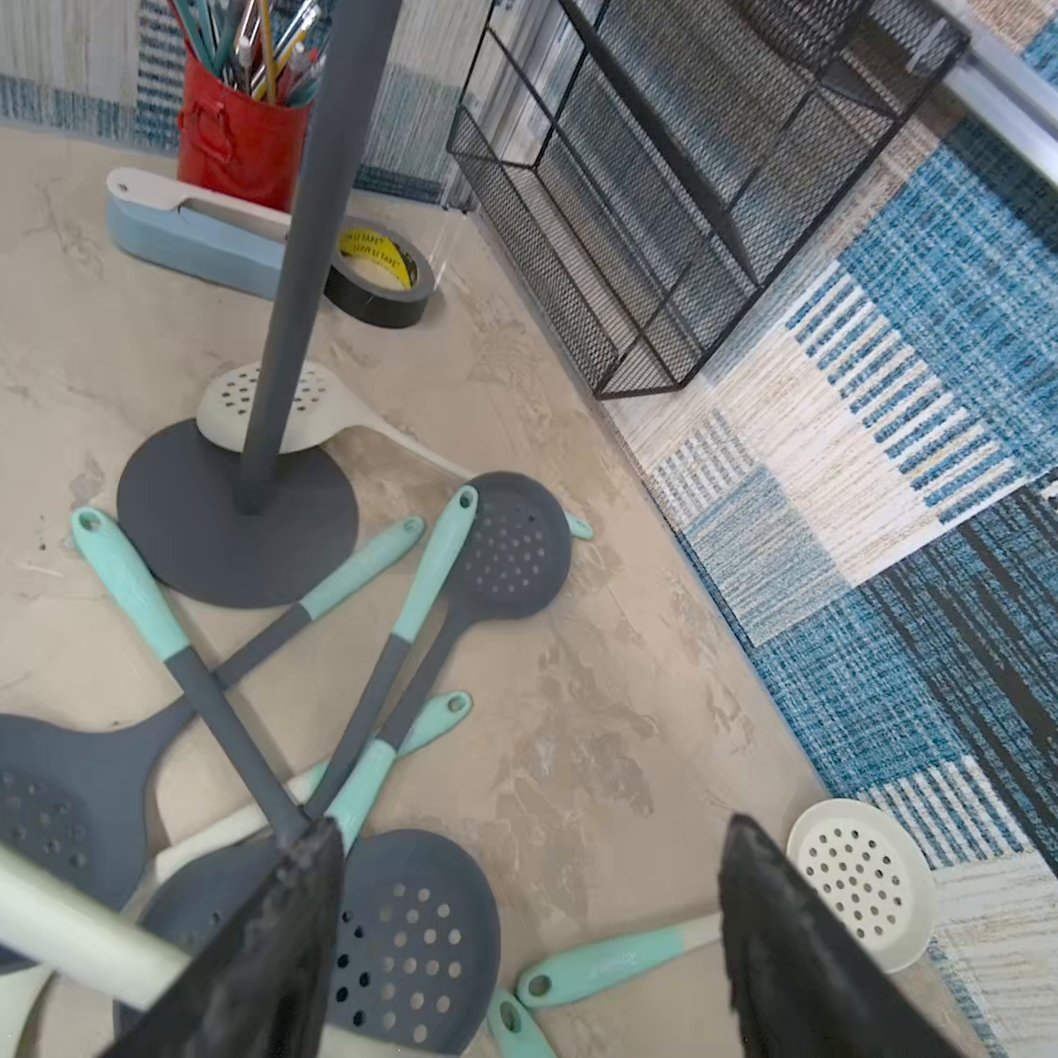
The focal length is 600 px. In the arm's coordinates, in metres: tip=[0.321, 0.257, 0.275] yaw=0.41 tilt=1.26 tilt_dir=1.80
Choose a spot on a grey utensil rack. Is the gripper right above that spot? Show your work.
Grey utensil rack: pixel (294, 275)
Where the gripper would land: (246, 1017)
Error right in the picture ≈ -0.085 m (measured in the arm's xy plane; from this camera angle, the point appears right of the landing spot)
Error up in the picture ≈ 0.222 m
Picture right, in the arm's axes = (cos(yaw), sin(yaw)) = (cos(0.41), sin(0.41)) = (0.917, 0.399)
Picture up, in the arm's axes = (-sin(yaw), cos(yaw)) = (-0.399, 0.917)
Move = error right × picture right + error up × picture up = -0.085 × (0.917, 0.399) + 0.222 × (-0.399, 0.917) = (-0.167, 0.170) m
Target = tip + move = (0.321, 0.257) + (-0.167, 0.170) = (0.154, 0.427) m
Length of the move = √((-0.167)² + 0.170²) = 0.238 m
Lined up (within 0.02 m)? 0.238 ≥ 0.02, so no
